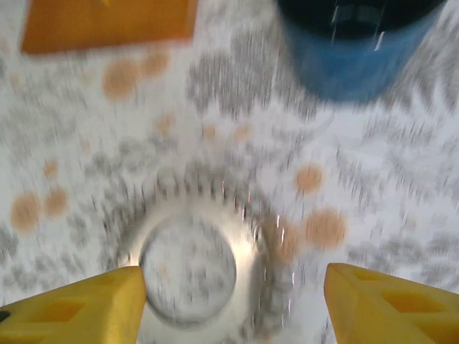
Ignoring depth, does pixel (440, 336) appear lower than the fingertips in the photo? Yes.
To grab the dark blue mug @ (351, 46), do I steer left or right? Right, as far as I can tell.
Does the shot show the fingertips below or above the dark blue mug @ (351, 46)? The fingertips appear below the dark blue mug @ (351, 46) in the shot.
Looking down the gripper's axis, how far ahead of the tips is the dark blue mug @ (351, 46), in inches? About 3.2 inches, forward only.
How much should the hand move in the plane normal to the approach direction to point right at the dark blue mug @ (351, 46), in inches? Move the gripper 2.3 inches to the right and 2.7 inches up.
